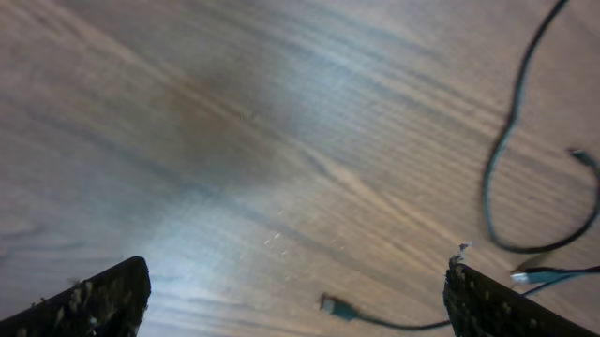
<question>For alignment with the small plug located at (336, 307), what lateral step should the arm take? Use m.</question>
<answer>right by 0.037</answer>
<question>How far forward is the small plug located at (336, 307), measured from the fingertips along where the gripper points? Use m. Leave out the unit.</question>
<answer>0.147</answer>
<question>Looking through the gripper camera, what's the vertical distance between the gripper's aim line and the small plug located at (336, 307)? Use m.</question>
<answer>down by 0.194</answer>
